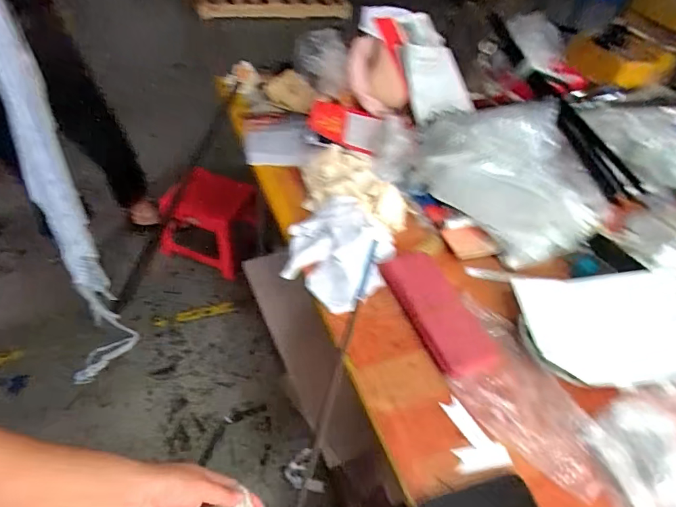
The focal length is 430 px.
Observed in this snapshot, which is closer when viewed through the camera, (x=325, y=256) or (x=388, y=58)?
(x=325, y=256)

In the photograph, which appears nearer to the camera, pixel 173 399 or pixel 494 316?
pixel 494 316

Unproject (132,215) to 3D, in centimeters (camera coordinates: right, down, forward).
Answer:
(-76.9, -14.2, 159.5)

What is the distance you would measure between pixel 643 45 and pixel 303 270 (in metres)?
1.315

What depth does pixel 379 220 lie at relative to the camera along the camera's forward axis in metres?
0.873

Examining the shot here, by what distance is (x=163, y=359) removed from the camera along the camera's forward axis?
53.63 inches

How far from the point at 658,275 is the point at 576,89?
0.792 metres

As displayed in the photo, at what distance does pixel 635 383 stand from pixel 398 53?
0.857m

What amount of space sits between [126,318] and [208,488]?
116.0cm

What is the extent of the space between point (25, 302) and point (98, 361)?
434mm

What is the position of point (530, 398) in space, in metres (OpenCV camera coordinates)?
(0.300, 0.226, 0.665)

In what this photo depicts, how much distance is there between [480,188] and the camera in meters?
0.918

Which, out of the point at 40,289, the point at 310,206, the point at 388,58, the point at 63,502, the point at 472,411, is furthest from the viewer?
the point at 40,289

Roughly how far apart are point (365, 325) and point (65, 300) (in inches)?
50.65

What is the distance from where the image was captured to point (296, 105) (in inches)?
46.08

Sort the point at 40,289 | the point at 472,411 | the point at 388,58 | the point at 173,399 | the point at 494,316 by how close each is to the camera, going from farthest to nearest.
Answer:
the point at 40,289
the point at 173,399
the point at 388,58
the point at 494,316
the point at 472,411

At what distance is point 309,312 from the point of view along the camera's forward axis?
1.287 metres

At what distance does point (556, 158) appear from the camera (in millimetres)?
959

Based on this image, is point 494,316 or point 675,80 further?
point 675,80

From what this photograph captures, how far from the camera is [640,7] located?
133.7 cm

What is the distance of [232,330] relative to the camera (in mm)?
1477

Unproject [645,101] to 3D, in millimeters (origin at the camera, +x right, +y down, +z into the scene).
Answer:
(936, -461, 1308)

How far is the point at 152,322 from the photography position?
1427 millimetres
